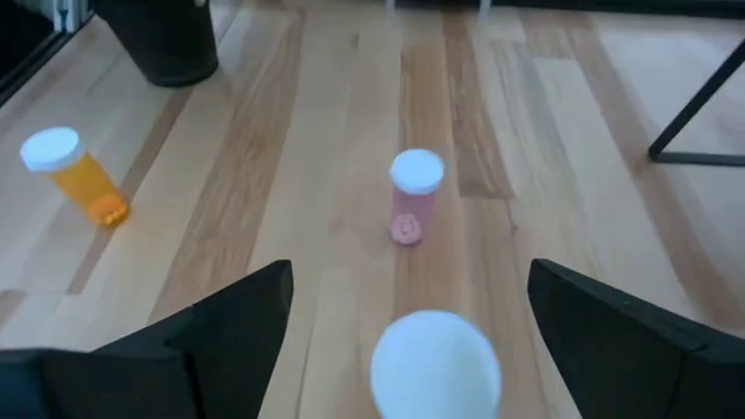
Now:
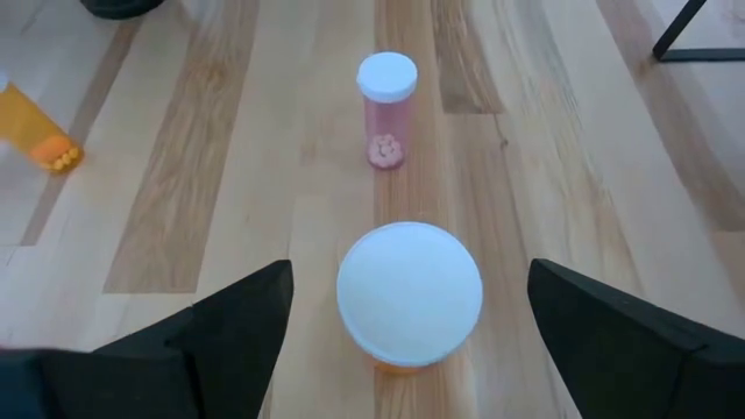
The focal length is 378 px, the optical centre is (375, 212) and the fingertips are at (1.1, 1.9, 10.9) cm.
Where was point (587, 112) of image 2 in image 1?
[590, 204]
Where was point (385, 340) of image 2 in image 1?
out of view
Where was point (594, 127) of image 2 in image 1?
[596, 219]
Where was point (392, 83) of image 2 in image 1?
[421, 179]
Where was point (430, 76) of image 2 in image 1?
[448, 161]
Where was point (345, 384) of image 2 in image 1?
out of view
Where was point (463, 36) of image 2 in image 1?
[478, 126]
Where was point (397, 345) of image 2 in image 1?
out of view
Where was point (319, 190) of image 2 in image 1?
[344, 261]
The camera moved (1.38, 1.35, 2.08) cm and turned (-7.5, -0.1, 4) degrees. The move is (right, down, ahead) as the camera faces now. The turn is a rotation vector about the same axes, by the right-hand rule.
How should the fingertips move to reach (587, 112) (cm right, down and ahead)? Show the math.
Match in image 1: (590, 204)
Lens distortion: small
Without the rotation = (590, 204) rotated by (7.5, 0.1, -4) degrees = (591, 139)
Disparity in y = 139 - 112 = 27 px
Pixels from centre = 139 - 212 = -73 px
Depth = (focal length × move down - pixels from centre × move ahead) / disparity = (378 × 1.35 - (-73) × 2.08) / 27 = (510.3 - (-151.84)) / 27 = 662.14 / 27 = 24.5 cm
Right of the camera ≈ 13.9 cm
Down from the camera ≈ -6.6 cm
Offset = (right, down, depth) - fingertips = (13.9, -6.6, 24.5) - (1.1, 1.9, 10.9) = (12.8, -8.5, 13.6) cm
Between the fingers? no
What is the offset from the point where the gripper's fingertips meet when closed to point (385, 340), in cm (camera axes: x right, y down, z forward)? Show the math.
Match in image 1: out of view, so can't triangulate
Estimated depth ≈ 10.8 cm
Right of the camera = (x - centre x) × depth / focal length = (385 - 375) × 10.8 / 378 = 0.3 cm
Down from the camera = (y - centre y) × depth / focal length = (340 - 212) × 10.8 / 378 = 3.7 cm
Offset = (right, down, depth) - fingertips = (0.3, 3.7, 10.8) - (1.1, 1.9, 10.9) = (-0.8, 1.8, -0.1) cm
Between the fingers? maybe
